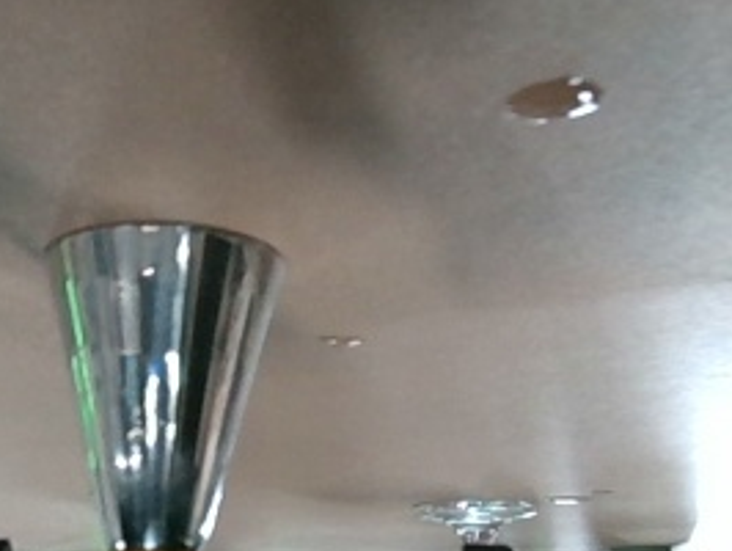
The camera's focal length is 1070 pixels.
Q: Report the depth difference of pixel <240, 450> with respect to pixel <1, 345>.
[A] 312 mm [B] 145 mm
A: [B]
Q: Roughly how much farther back than the jigger at <160, 381> is pixel <89, 500>?
[A] 162 mm [B] 352 mm [C] 75 mm [D] 34 mm
A: [B]
Q: Guess how far pixel <235, 205> is from the lens.
[A] 324 mm [B] 158 mm
A: [B]
Q: Please compare pixel <389, 188> and pixel <493, 351> and say which is nearer to the camera.
[A] pixel <389, 188> [B] pixel <493, 351>
A: [A]
Q: depth of pixel <513, 238>
[A] 41 mm [B] 175 mm [C] 20 mm [D] 85 mm
A: [B]
Q: Kindly provide the distance between the jigger at <160, 381> and pixel <493, 351>.
[A] 208 mm [B] 100 mm
A: [B]
